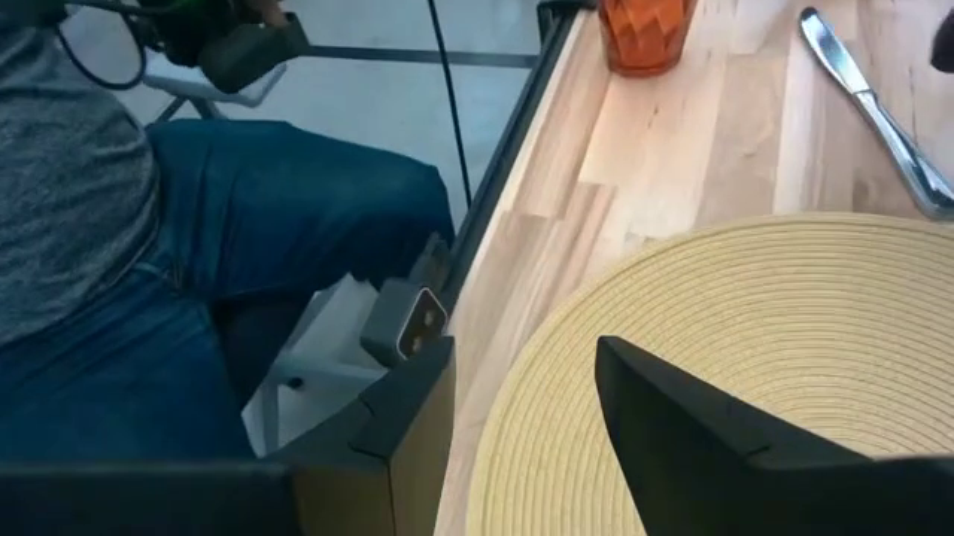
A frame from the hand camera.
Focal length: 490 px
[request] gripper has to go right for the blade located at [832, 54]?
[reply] yes
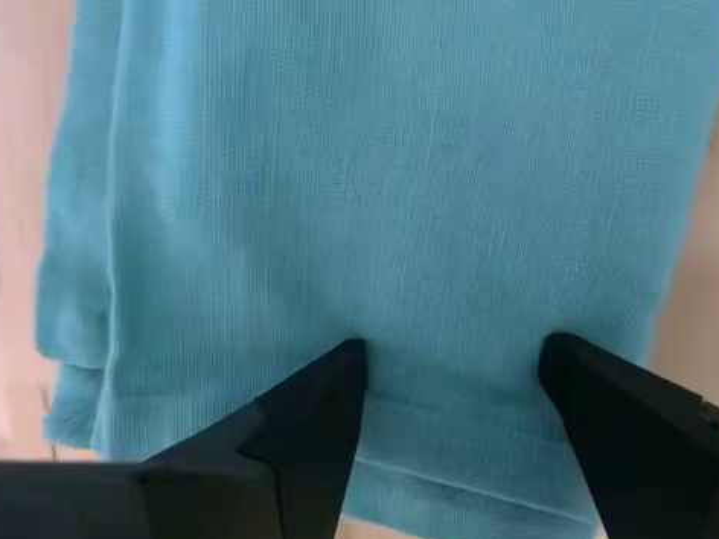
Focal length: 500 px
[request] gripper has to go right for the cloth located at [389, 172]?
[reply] no
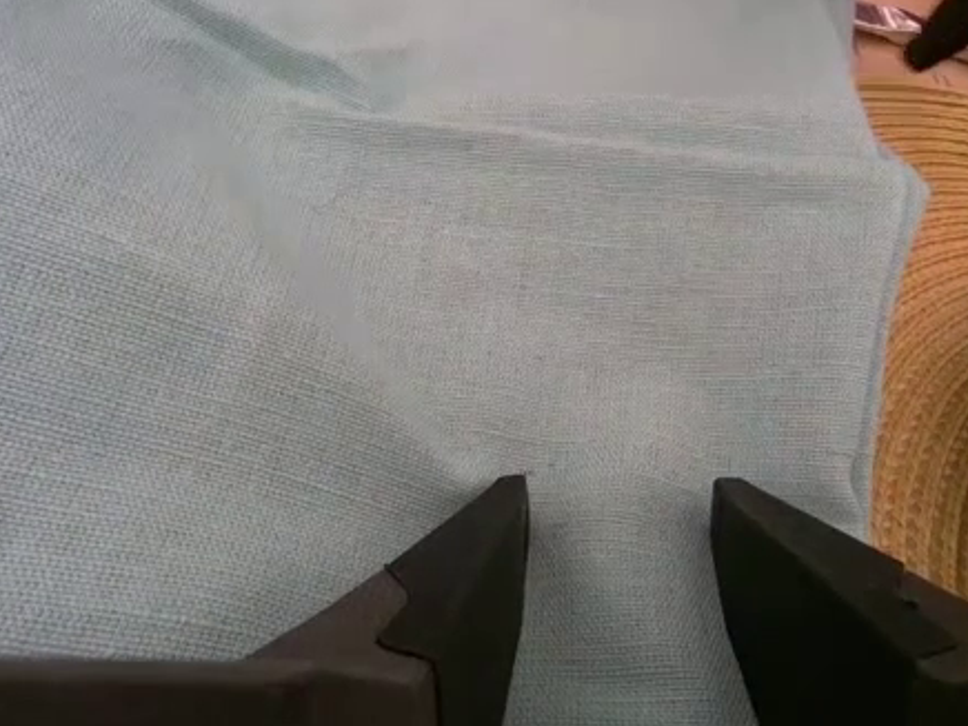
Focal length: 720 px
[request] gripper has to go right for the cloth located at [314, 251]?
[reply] no
